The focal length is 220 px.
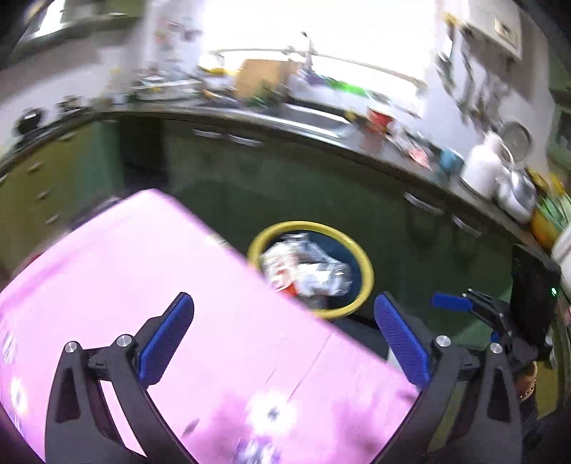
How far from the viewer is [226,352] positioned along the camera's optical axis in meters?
0.210

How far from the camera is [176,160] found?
36.26 inches

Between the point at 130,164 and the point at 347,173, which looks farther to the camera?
the point at 130,164

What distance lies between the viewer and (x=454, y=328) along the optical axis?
75.1 cm

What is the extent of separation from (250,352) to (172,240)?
20.9 centimetres

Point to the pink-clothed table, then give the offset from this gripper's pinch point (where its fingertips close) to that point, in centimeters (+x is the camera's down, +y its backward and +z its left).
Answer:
(143, 268), offset (1.4, -13.7, 20.2)

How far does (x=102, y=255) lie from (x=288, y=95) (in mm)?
1126

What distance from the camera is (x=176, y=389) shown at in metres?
0.164

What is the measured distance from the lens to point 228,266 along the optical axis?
0.302 meters

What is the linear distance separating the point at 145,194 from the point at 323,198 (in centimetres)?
53.7

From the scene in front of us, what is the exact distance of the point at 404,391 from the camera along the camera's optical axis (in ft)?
0.611

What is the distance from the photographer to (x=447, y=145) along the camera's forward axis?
0.825 metres

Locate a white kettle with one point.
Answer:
[482,171]

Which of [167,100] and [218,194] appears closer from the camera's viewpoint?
[218,194]

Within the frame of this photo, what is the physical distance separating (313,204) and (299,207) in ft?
0.193

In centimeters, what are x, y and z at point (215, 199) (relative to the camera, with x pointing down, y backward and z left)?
(-15.8, -95.0, 30.7)

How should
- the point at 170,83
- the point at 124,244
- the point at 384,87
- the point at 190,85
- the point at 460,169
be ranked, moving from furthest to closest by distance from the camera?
1. the point at 190,85
2. the point at 170,83
3. the point at 384,87
4. the point at 460,169
5. the point at 124,244

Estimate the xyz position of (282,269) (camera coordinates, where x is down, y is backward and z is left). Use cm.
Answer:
(6.2, -38.5, 0.1)

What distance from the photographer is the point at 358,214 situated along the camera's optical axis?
689 millimetres
